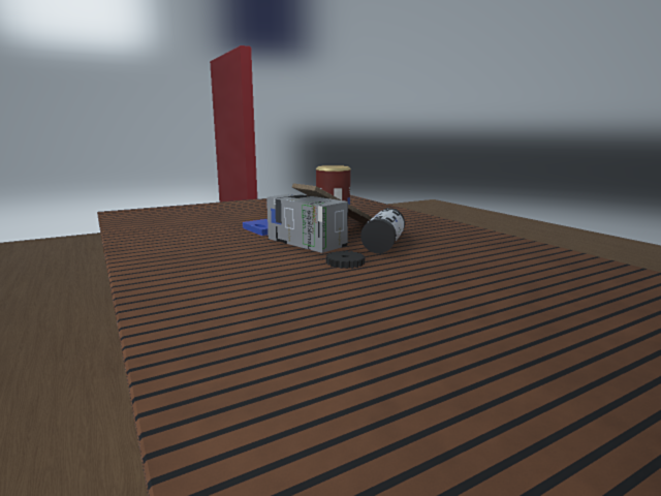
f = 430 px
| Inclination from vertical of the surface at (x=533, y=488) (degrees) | 90 |
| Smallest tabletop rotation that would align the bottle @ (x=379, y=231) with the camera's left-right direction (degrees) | 72 |
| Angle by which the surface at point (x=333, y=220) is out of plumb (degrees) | 0 |
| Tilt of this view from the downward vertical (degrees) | 74 |
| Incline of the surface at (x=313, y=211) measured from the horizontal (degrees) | 89 |
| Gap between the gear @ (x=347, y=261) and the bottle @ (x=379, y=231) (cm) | 3.4 |
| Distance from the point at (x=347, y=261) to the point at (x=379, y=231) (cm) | 9.5 |
